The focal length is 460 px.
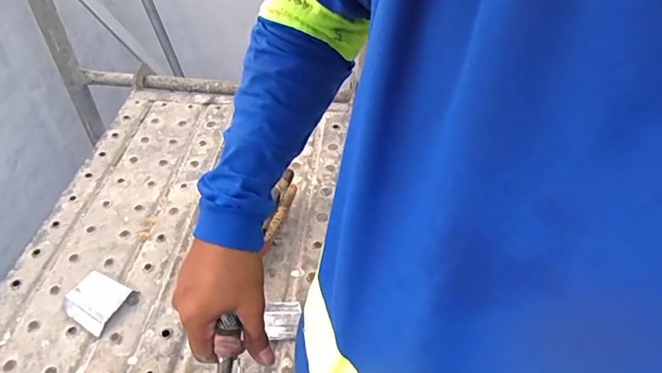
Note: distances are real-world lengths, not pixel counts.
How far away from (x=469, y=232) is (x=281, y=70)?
0.24m

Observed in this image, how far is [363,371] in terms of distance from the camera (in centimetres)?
26.0

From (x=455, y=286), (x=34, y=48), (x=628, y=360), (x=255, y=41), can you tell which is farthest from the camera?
(x=34, y=48)

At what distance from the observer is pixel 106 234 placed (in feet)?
1.97

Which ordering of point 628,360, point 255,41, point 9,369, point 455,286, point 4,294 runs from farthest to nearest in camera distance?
point 4,294 → point 9,369 → point 255,41 → point 455,286 → point 628,360

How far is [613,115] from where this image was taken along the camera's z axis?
158 millimetres

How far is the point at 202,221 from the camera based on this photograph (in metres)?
0.38

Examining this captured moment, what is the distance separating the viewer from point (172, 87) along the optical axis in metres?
0.89

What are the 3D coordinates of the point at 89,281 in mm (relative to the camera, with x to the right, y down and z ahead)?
(-291, 115, 524)

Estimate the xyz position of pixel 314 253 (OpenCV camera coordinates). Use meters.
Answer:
(-0.024, 0.086, 0.594)

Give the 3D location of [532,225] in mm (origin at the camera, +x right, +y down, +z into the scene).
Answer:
(74, 15, 182)

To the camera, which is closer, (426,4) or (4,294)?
(426,4)

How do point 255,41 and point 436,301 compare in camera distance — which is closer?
point 436,301

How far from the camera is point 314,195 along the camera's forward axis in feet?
2.21

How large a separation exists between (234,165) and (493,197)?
23.7cm

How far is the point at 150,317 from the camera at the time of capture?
0.52 m

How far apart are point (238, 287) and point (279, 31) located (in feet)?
0.71

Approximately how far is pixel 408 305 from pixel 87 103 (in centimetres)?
93.3

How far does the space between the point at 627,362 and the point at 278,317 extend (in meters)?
0.40

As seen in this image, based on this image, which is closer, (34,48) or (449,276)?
(449,276)

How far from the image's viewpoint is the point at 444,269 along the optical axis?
206 millimetres

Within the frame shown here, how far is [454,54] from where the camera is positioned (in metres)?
0.20

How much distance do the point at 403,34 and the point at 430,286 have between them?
113 mm
